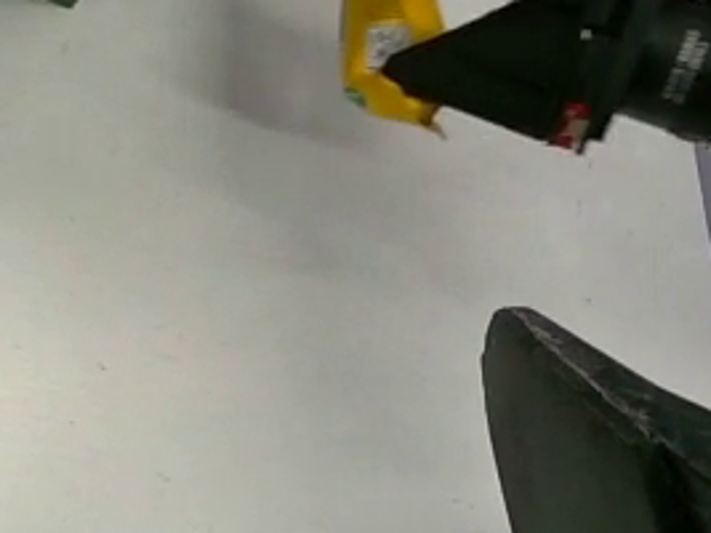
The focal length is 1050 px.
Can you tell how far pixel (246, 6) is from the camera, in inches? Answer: 22.6 inches.
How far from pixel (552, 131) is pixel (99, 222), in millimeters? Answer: 204 millimeters.
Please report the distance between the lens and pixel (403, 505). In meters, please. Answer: 0.569 meters.
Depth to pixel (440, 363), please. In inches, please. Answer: 24.3 inches.
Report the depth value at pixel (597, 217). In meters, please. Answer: 0.784 meters.
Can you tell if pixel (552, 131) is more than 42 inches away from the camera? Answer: No.
